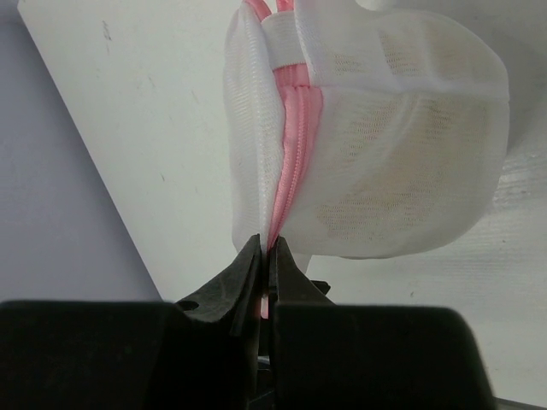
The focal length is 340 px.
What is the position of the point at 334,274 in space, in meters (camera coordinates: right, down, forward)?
(0.060, 0.079, 0.374)

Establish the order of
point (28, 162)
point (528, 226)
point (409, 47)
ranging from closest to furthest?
point (409, 47) → point (528, 226) → point (28, 162)

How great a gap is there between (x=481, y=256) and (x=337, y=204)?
0.616ft

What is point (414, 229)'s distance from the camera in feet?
0.53

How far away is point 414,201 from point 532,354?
224 millimetres

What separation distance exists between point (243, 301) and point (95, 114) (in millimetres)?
609

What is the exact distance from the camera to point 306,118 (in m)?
0.11

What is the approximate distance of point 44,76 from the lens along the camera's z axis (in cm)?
65.7

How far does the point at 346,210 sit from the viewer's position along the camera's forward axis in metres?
0.15

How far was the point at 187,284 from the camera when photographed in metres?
0.60

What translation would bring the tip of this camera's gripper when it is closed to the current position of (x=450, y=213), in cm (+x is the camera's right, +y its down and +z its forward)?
(8.9, -1.3, 1.4)

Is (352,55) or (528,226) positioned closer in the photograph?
(352,55)

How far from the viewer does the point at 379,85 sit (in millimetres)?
129

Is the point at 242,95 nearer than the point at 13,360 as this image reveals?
No

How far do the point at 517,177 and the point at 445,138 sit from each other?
118mm

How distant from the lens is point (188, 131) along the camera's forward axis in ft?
1.43

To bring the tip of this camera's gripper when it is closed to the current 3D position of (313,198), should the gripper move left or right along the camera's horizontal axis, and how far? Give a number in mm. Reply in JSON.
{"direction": "right", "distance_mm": 19}

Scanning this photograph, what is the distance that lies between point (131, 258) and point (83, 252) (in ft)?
0.31

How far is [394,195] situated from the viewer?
0.15m

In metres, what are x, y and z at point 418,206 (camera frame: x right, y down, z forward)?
(0.065, 0.001, 0.156)

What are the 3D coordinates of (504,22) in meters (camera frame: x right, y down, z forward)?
(0.139, -0.112, 0.205)

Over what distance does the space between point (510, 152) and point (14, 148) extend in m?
0.75

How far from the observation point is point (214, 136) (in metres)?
0.41

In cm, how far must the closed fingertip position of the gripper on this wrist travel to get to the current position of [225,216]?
31.5

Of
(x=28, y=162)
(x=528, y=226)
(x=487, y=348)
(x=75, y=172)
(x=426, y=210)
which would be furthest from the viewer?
(x=75, y=172)

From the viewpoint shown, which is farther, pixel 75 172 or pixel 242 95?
pixel 75 172

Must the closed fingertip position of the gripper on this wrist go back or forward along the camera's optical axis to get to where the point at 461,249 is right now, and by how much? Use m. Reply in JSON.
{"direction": "forward", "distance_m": 0.126}
